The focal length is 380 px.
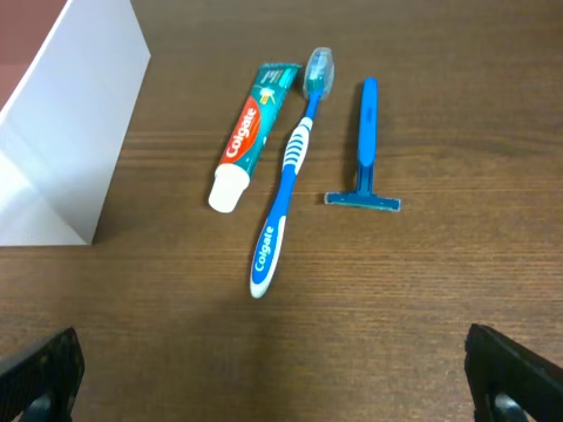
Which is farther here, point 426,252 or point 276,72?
point 276,72

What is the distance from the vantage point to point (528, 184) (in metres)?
0.234

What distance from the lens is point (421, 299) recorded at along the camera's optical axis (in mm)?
199

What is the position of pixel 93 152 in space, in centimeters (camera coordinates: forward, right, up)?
(22.6, -11.5, 3.6)

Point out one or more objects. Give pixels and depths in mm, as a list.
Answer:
- toothpaste [252,123]: 251 mm
- toothbrush [289,176]: 237 mm
- razor [364,148]: 237 mm

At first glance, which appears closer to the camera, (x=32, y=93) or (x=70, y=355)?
(x=70, y=355)

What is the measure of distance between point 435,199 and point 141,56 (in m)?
0.248

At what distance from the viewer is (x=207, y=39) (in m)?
0.340

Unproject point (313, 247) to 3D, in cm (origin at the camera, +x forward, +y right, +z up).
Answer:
(21.8, 1.8, -2.1)

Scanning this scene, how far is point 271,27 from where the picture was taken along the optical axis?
34.4 cm

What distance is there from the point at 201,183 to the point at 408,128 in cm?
14.6

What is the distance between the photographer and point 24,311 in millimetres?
206

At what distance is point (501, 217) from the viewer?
22.2cm

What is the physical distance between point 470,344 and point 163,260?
170mm

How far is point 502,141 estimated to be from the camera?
253mm

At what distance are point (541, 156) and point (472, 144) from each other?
0.041m

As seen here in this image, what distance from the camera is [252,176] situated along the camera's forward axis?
250 mm

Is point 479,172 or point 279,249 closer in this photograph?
point 279,249
